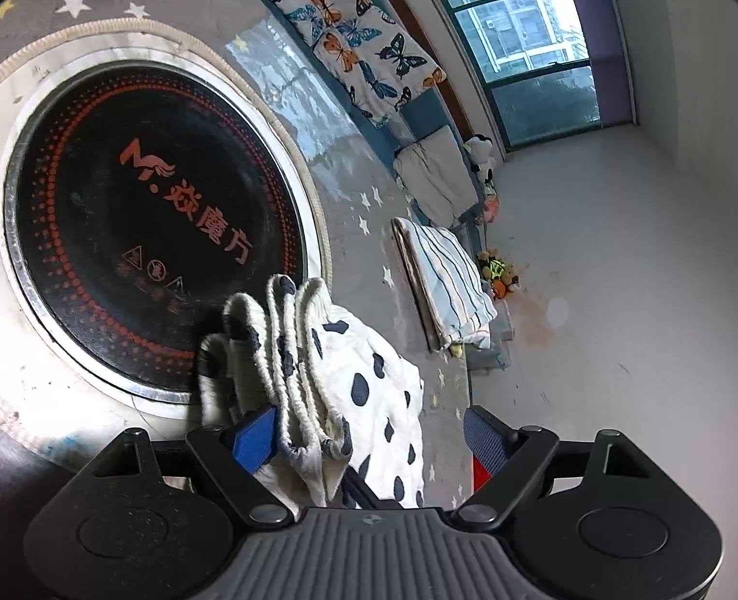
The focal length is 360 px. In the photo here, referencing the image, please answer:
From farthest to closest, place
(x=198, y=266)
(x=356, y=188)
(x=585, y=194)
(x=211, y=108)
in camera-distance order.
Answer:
(x=585, y=194), (x=356, y=188), (x=211, y=108), (x=198, y=266)

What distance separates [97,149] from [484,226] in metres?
2.474

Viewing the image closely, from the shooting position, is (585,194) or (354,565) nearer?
(354,565)

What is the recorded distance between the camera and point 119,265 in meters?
0.145

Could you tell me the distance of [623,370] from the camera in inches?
58.91

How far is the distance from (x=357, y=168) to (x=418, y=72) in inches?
58.80

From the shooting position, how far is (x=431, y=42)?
1.913 meters

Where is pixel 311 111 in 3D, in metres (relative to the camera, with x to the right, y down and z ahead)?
(-0.066, -0.218, 0.372)

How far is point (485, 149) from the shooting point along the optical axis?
2.082 m

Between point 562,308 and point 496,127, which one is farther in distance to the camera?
point 496,127

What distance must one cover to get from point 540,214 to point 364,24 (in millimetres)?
1722

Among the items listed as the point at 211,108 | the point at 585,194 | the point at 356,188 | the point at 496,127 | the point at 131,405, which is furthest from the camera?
the point at 496,127

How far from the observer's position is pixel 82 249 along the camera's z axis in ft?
0.417

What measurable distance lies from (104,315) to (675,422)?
6.615 feet

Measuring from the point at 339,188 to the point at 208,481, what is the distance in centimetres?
35.3

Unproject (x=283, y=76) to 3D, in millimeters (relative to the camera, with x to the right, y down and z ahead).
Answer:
(-94, -247, 332)

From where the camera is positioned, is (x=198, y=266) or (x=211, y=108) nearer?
(x=198, y=266)

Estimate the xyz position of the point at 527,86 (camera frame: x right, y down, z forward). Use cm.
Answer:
(123.9, -172.2, 228.9)

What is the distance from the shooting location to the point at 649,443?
4.030 feet

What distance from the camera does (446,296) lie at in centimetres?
50.9

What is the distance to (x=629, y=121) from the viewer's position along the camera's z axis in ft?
7.362

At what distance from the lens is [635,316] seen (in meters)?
1.595

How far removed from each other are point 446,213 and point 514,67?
1.438 metres
